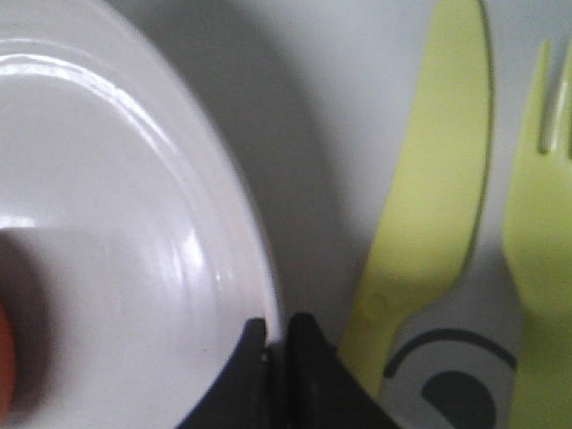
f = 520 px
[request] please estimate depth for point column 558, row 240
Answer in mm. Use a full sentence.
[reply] The distance from the camera to point column 558, row 240 is 110 mm.
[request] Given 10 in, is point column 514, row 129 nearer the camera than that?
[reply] Yes
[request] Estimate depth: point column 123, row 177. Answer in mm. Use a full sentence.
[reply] From the viewpoint of this photo, point column 123, row 177 is 145 mm away.
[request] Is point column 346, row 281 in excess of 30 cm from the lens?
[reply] No
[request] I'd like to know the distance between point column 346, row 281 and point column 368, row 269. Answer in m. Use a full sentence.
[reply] Going straight from point column 346, row 281 to point column 368, row 269 covers 0.008 m.
